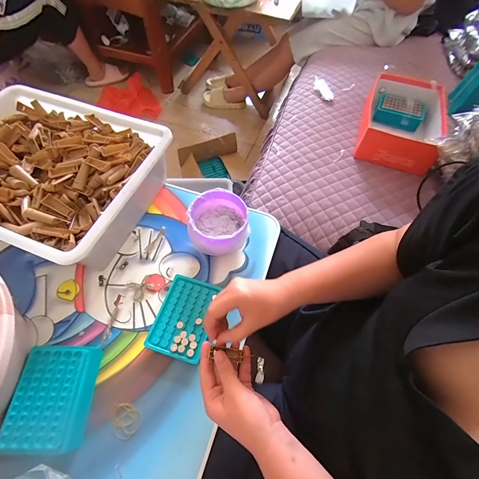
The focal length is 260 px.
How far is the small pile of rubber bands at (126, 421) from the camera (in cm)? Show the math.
Edges: (125, 402), (125, 440)
True size: about 5.6 cm
Apparent size = 440 - 402 = 38 px
Depth = focal length * true size / apparent size = 260 * 5.6 / 38 = 38.3 cm
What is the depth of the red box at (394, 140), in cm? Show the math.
Edges: (416, 78), (393, 169)
True size: about 27.2 cm
Apparent size = sqrt((416 - 393)^2 + (169 - 78)^2) = 94 px
Depth = focal length * true size / apparent size = 260 * 27.2 / 94 = 75.2 cm
